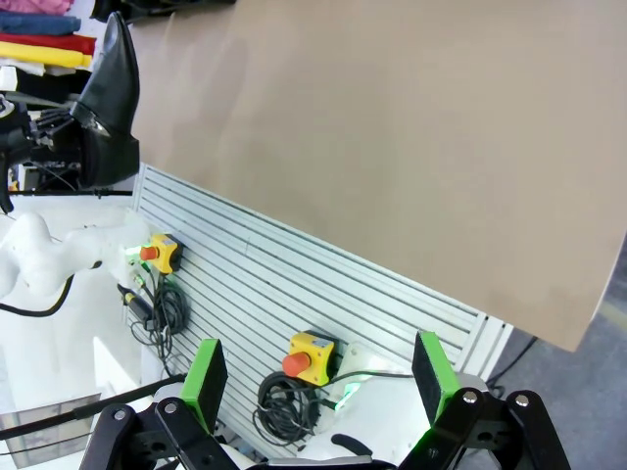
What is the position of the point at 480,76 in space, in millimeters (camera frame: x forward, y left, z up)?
(350, -193, 191)

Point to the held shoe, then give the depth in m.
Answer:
(111,93), 0.414 m

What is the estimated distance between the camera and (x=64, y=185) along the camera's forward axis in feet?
9.635

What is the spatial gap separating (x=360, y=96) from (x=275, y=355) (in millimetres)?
546

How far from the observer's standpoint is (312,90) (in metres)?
0.477

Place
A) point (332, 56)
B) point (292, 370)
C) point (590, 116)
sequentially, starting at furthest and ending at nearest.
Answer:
point (292, 370) > point (332, 56) > point (590, 116)

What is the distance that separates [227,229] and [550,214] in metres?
0.642

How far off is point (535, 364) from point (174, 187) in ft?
4.348

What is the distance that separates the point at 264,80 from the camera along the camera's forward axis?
1.718ft

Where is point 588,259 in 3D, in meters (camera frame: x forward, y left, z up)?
(0.303, -0.296, -0.019)

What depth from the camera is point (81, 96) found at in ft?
1.348

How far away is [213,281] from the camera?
32.69 inches

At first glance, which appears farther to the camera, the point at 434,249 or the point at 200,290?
the point at 200,290

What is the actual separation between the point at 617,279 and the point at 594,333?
20.5 cm

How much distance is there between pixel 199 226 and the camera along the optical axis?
0.844m

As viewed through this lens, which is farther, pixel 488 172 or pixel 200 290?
pixel 200 290

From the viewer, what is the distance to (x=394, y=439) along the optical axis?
44.3 cm

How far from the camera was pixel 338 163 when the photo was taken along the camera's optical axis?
464 millimetres
